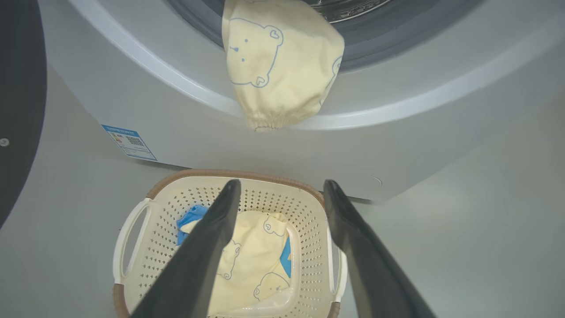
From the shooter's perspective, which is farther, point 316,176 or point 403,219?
point 403,219

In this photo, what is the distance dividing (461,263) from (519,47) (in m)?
0.489

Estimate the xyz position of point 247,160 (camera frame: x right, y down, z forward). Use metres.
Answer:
(-0.063, 0.013, 0.406)

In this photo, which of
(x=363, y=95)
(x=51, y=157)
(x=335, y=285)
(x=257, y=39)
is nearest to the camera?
(x=257, y=39)

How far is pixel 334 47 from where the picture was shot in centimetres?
22.2

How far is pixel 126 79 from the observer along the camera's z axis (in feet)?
0.869

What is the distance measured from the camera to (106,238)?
1.293 feet

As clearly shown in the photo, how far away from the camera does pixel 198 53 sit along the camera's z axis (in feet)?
0.806

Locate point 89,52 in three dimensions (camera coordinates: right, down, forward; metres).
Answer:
(-0.217, -0.115, 0.235)

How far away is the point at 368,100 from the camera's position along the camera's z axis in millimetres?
272

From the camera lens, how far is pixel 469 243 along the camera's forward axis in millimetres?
501

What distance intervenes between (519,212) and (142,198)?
964mm

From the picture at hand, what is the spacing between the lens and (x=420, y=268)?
45.2 centimetres

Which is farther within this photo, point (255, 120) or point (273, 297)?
point (273, 297)

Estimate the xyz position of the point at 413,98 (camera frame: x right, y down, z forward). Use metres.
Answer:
(0.157, -0.066, 0.254)

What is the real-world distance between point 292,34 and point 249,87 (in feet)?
0.230

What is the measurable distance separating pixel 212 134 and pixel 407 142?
0.293 meters

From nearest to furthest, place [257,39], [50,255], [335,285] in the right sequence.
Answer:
[257,39] < [335,285] < [50,255]

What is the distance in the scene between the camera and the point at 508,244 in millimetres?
516

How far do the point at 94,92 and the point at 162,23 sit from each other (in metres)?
0.163

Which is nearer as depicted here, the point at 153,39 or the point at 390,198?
the point at 153,39

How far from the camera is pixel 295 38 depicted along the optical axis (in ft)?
0.718

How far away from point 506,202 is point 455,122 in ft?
1.841
